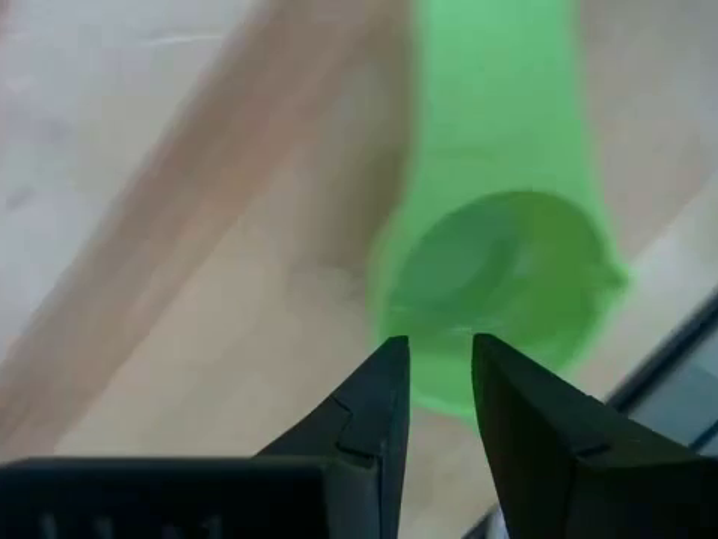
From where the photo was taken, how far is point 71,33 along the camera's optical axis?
4.28 inches

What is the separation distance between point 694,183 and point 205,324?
6.62 inches

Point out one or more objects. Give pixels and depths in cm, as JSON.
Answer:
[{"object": "green cup", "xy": [494, 285], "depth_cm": 13.3}]

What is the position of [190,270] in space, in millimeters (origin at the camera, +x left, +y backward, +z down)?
(47, -138, 0)

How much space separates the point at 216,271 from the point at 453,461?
0.127m

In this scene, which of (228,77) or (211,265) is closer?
(228,77)

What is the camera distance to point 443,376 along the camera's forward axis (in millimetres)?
139

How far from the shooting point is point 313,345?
0.158 metres

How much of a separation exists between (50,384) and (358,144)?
0.113 m

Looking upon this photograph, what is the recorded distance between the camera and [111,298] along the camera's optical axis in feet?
0.452

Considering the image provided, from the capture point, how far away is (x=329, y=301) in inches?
5.97

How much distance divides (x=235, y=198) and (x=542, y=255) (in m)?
0.084

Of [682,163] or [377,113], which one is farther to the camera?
[682,163]

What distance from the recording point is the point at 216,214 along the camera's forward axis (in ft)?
0.435

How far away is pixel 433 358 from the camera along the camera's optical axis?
137mm

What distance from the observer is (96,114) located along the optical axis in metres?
0.117

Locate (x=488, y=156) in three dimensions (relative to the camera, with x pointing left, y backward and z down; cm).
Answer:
(-3.1, -11.3, -2.7)
